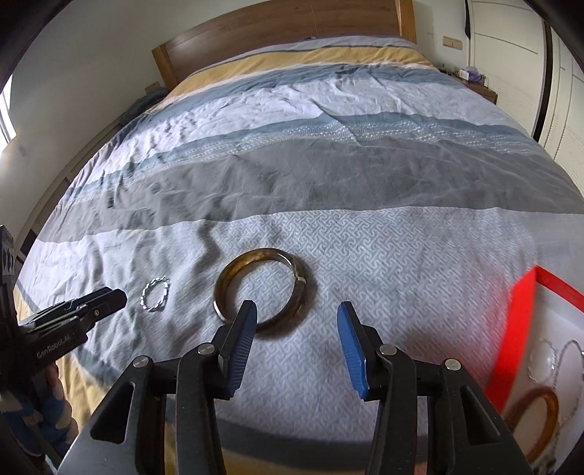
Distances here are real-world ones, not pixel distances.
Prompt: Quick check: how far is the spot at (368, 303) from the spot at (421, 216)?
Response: approx 9.5 cm

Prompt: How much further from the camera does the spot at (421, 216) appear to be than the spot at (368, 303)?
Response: Roughly 3.0 cm farther from the camera.

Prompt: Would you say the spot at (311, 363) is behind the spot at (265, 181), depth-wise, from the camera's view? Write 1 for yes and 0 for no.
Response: 0

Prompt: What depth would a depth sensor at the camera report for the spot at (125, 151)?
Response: About 58.3 cm from the camera.

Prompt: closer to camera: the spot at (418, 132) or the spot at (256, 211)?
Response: Looks like the spot at (256, 211).

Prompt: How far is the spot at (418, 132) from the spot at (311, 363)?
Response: The distance is about 33.5 cm.

